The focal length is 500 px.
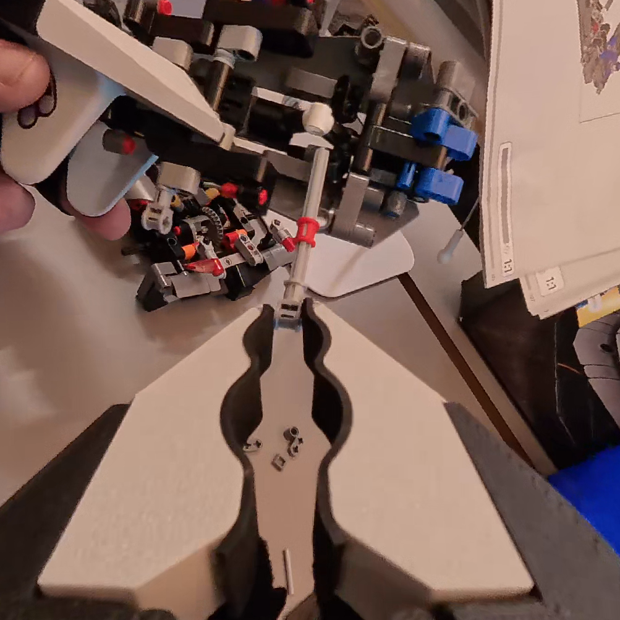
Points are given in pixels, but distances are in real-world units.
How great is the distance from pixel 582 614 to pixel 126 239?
0.320 m

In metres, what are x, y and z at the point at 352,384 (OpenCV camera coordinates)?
(0.008, 0.015, 0.099)

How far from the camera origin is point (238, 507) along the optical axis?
2.78 inches

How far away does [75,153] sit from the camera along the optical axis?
211mm

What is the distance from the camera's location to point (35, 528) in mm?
66

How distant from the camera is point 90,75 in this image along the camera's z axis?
168 millimetres

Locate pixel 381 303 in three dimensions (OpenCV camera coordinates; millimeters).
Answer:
(61, -3, 451)

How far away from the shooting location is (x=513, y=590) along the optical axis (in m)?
0.062

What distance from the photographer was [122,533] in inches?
2.59

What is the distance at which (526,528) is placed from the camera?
0.230 feet

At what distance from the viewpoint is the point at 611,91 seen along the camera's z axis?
324mm

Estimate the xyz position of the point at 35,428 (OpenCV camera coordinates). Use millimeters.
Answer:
(-137, 59, 235)

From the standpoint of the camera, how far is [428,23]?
32.4 centimetres
